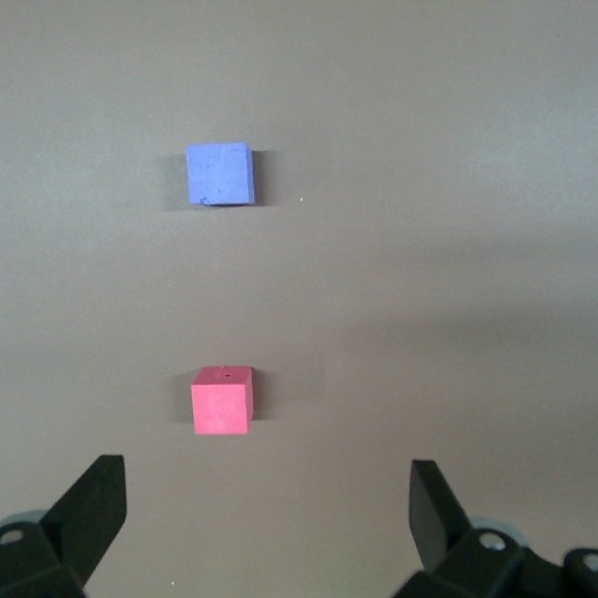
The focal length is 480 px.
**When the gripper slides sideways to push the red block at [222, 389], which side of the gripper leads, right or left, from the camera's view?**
left

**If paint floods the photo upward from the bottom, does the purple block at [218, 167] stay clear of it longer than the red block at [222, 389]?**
yes

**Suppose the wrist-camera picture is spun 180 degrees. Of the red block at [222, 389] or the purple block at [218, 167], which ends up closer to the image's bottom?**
the purple block

